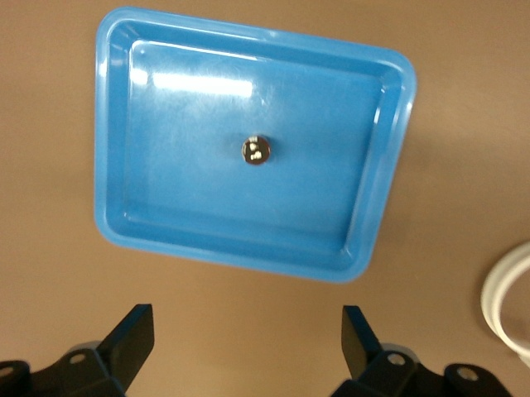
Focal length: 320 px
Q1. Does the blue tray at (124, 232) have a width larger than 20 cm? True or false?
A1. true

